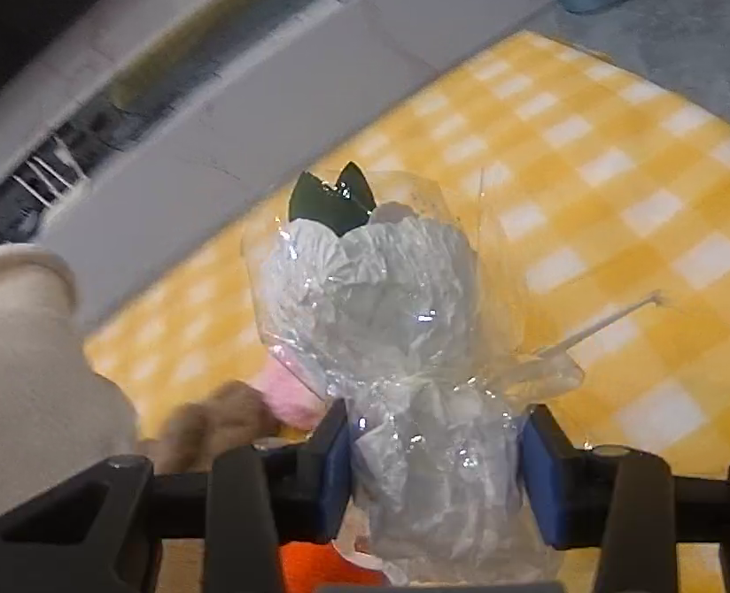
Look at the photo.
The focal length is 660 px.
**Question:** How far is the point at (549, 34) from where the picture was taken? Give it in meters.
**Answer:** Around 1.459 meters.

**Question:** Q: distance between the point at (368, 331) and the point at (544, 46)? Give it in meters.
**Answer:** Around 0.454 meters.

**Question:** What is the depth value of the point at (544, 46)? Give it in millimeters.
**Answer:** Around 511 millimeters.

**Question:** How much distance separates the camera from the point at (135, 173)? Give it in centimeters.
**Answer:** Around 163.6 centimeters.

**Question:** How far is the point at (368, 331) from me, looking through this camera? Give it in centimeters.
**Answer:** Around 13.9 centimeters.

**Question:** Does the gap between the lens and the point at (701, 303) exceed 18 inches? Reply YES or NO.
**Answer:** NO.

